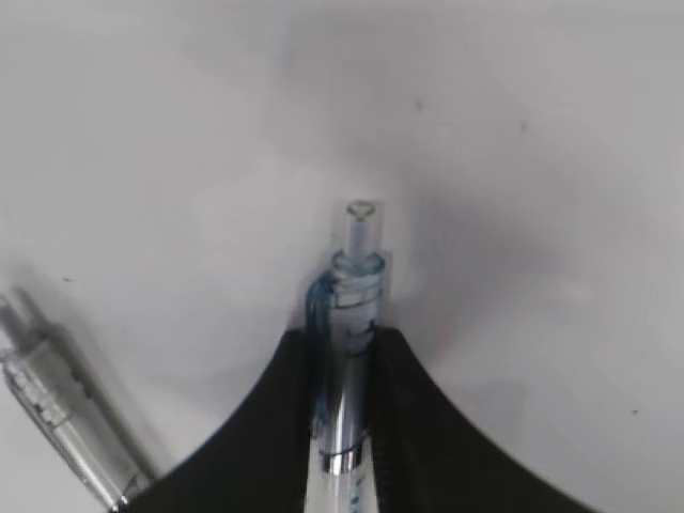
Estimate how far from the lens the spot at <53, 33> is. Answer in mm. 91 mm
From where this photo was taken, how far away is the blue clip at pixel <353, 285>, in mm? 103 mm
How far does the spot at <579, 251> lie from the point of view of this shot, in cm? 10.5 cm
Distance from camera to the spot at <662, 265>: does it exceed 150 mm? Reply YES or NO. NO
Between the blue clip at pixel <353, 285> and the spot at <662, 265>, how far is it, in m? 0.062 m
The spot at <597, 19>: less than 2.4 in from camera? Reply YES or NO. NO
